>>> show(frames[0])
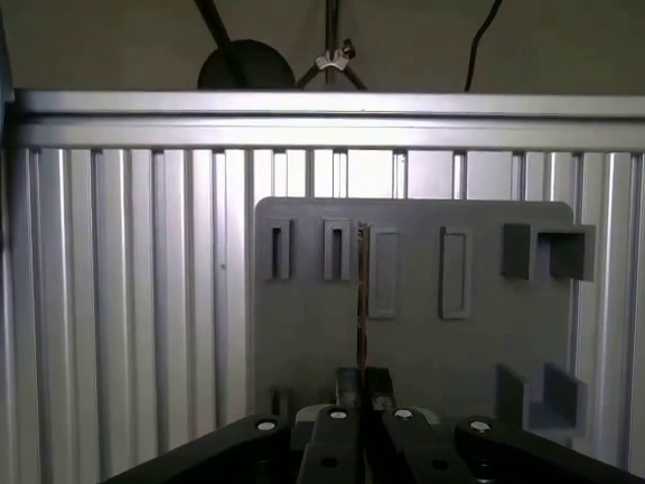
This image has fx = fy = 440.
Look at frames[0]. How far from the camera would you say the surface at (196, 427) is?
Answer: Its depth is about 297 millimeters.
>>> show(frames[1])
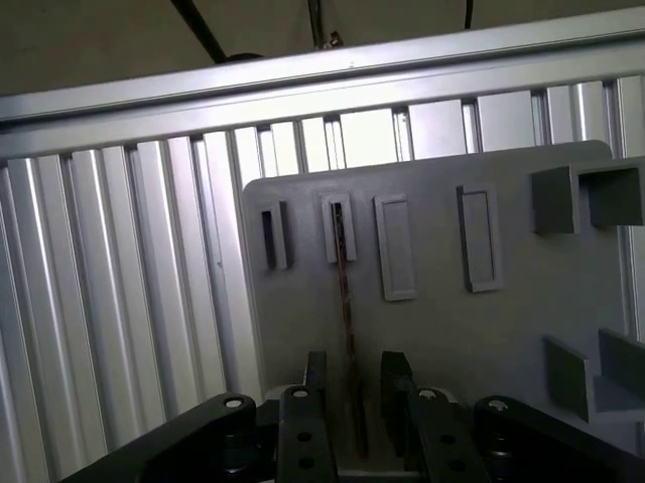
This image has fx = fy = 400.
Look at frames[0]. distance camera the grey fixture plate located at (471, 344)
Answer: I'd estimate 289 millimeters.
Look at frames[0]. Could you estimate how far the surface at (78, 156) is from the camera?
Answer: Somewhere near 288 millimeters.
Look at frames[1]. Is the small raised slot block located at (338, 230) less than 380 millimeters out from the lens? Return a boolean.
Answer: true
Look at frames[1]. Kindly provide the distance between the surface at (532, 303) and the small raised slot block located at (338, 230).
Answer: Roughly 119 millimeters in a straight line.
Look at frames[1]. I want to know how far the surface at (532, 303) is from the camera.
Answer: 224 millimeters or so.
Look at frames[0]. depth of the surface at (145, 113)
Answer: Approximately 288 millimeters.
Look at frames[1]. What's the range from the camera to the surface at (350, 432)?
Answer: Roughly 232 millimeters from the viewpoint.
